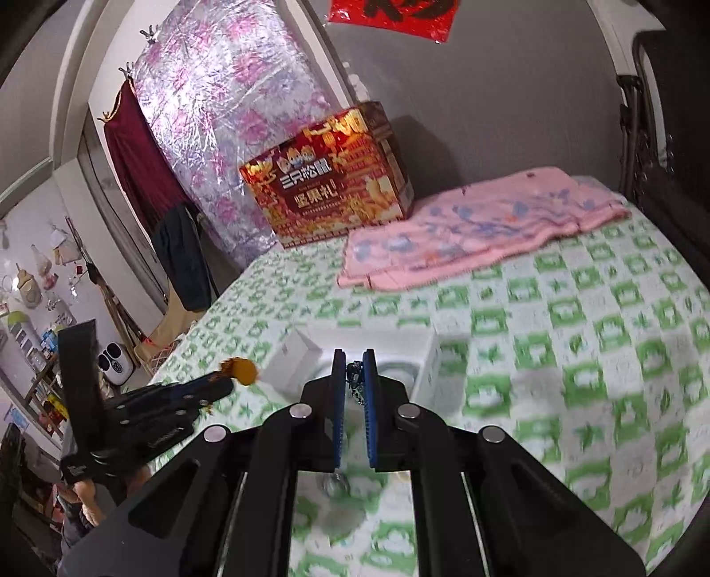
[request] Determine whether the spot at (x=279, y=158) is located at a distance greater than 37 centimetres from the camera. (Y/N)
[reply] Y.
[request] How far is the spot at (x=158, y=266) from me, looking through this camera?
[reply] 208.9 centimetres.
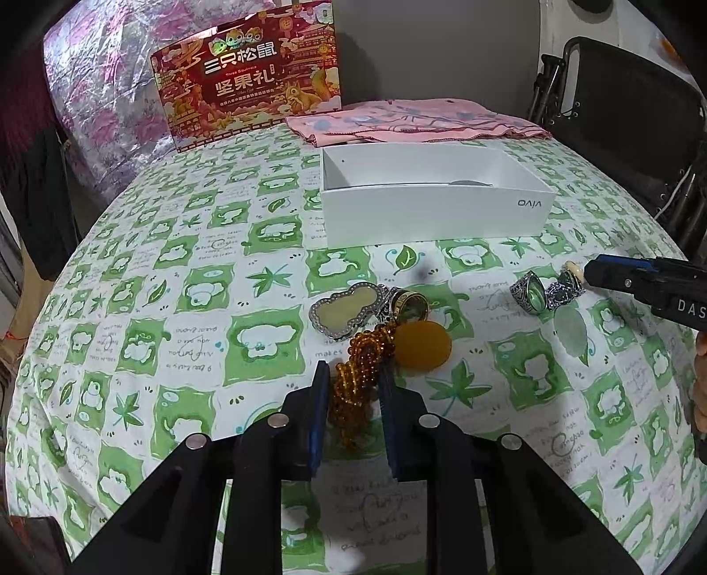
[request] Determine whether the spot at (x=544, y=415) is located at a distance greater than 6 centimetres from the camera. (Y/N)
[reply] Y.
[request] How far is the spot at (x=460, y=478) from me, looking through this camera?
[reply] 5.3 centimetres.
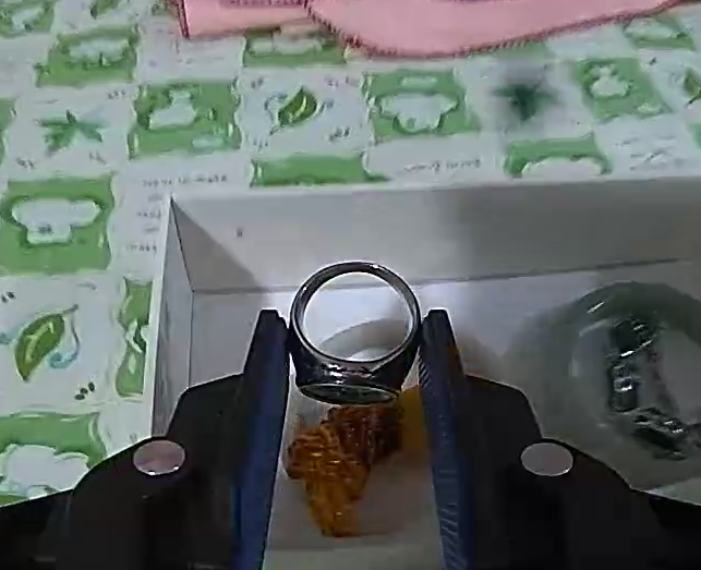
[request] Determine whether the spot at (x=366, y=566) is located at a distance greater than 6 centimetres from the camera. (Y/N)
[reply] Y.
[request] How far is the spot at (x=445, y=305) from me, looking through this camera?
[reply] 21.0 centimetres.
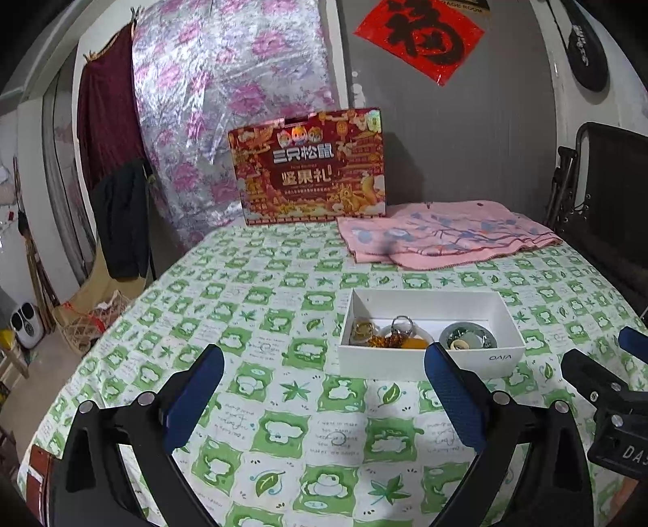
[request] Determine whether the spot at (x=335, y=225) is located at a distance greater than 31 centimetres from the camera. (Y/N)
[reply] Y.
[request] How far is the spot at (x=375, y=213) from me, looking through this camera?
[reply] 60.7 centimetres.
